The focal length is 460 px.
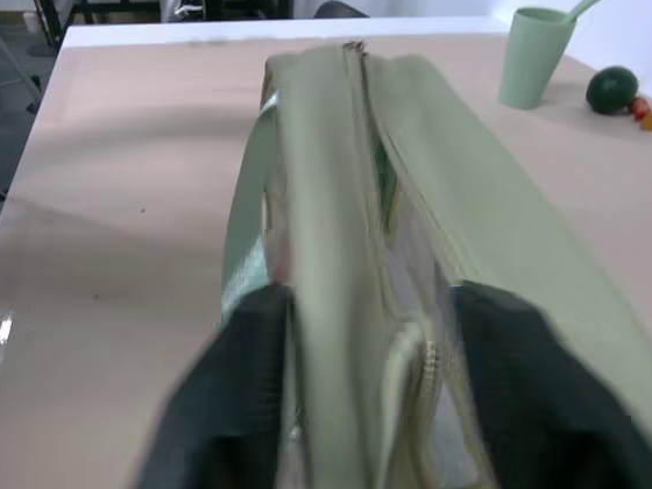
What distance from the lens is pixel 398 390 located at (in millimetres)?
89

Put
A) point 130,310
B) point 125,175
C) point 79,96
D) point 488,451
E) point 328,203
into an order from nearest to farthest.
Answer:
point 488,451
point 328,203
point 130,310
point 125,175
point 79,96

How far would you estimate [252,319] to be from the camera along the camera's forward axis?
0.258 ft

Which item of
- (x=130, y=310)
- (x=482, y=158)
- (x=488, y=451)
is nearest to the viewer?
(x=488, y=451)

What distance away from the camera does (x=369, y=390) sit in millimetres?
88

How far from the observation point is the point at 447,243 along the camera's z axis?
11.8cm

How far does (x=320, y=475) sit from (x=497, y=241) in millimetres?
74

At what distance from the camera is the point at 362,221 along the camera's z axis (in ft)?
0.371

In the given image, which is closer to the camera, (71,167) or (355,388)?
(355,388)

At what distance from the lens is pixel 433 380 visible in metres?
0.093

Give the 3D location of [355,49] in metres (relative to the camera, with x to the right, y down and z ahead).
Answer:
(0.011, -0.069, 0.165)

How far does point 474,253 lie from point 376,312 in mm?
35

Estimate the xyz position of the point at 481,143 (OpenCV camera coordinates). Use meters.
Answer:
(0.050, -0.032, 0.148)

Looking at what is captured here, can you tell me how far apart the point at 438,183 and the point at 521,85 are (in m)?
0.514

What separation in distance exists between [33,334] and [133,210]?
131 millimetres

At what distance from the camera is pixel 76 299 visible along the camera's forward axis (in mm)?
300

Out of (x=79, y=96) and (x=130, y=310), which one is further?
(x=79, y=96)

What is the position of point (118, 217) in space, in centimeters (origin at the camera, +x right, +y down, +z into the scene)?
(-16.6, -2.2, 36.9)

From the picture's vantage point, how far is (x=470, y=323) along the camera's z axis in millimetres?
83

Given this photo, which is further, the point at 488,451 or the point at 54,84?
the point at 54,84

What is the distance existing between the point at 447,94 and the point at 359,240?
8.5 centimetres

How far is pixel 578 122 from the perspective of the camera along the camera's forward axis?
0.568 metres
